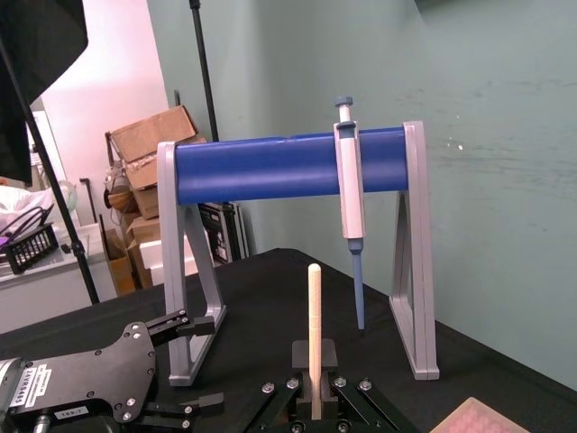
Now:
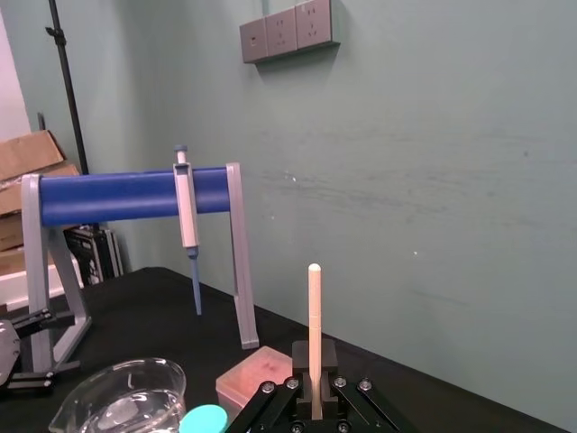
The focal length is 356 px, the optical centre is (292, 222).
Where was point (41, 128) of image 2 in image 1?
[176, 104]
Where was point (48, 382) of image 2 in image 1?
[186, 423]
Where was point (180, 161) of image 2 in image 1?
[343, 118]
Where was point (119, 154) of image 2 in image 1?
[246, 126]
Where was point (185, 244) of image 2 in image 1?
[347, 234]
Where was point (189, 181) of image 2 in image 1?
[356, 147]
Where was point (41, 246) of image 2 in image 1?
[177, 227]
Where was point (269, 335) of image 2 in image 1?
[448, 361]
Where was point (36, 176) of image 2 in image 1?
[172, 144]
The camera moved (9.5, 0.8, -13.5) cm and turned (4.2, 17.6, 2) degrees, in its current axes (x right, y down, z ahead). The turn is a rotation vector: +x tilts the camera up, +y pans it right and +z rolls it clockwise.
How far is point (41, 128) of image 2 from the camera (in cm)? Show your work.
Match in image 1: (176, 104)
Lens distortion: small
Corrected for the turn = (176, 104) rotated by (-4.2, -17.6, -2) degrees = (37, 122)
Shift in y = 122 - 128 = -6 px, too small to triangulate
Depth ≈ 208.6 cm
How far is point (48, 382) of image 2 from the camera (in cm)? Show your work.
Match in image 1: (186, 423)
Lens distortion: small
Corrected for the turn = (186, 423) rotated by (-4.2, -17.6, -2) degrees = (50, 502)
Shift in y = 502 - 382 = 120 px
Pixels from centre = 502 - 222 = 280 px
Depth = (focal length × move down - pixels from centre × move ahead) / shift = (356 × 0.8 - 280 × (-13.5)) / 120 = (284.8 - (-3780)) / 120 = 4064.8 / 120 = 33.9 cm
